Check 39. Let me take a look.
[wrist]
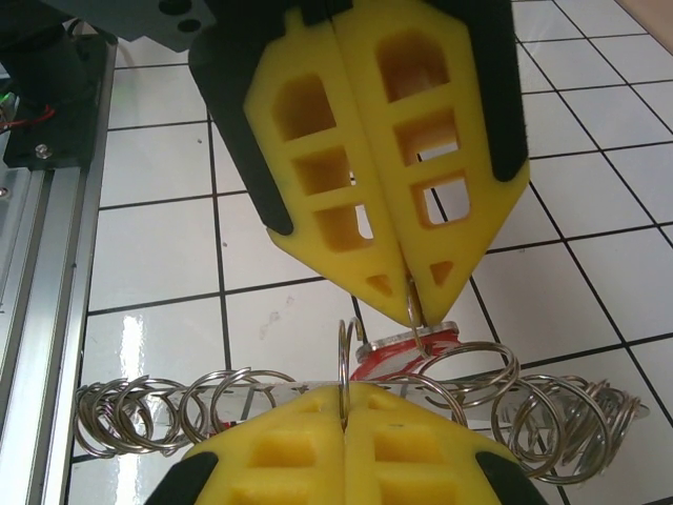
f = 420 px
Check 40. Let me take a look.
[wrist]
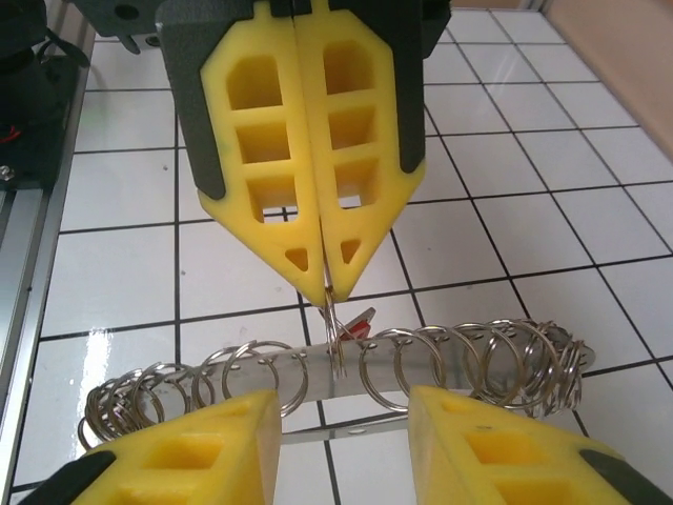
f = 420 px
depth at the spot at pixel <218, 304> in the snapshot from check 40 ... 34.1 cm
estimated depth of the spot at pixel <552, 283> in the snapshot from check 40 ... 39.6 cm
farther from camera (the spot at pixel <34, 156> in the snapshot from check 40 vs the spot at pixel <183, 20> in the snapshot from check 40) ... the spot at pixel <34, 156> in the snapshot from check 40
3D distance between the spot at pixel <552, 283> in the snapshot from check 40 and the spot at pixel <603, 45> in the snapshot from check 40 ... 48.6 cm
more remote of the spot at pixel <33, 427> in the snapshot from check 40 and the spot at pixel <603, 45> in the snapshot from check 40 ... the spot at pixel <603, 45> in the snapshot from check 40
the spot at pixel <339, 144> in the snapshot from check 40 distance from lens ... 10.0 cm
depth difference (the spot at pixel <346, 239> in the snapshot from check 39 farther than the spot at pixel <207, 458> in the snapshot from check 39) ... 2.5 cm
